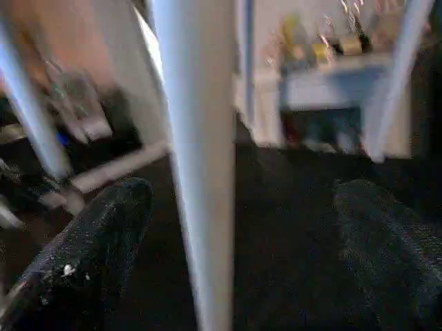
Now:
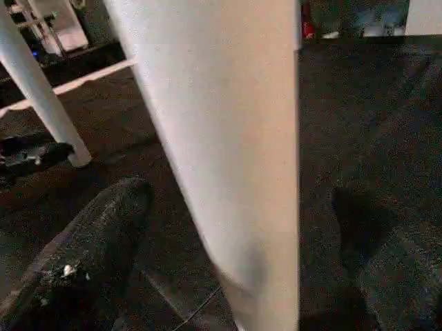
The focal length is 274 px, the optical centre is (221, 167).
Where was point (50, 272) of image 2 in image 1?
on the gripper
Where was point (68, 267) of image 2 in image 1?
on the gripper
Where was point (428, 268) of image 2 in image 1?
on the gripper
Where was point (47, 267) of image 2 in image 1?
on the gripper
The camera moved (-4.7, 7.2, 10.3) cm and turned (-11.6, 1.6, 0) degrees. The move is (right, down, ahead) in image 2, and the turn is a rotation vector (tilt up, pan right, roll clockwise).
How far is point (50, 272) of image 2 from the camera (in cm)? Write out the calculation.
In image 1: it moves with the camera, so can't triangulate
Estimated depth ≈ 5.9 cm
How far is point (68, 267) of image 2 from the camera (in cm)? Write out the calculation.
In image 1: it moves with the camera, so can't triangulate
Estimated depth ≈ 6.0 cm
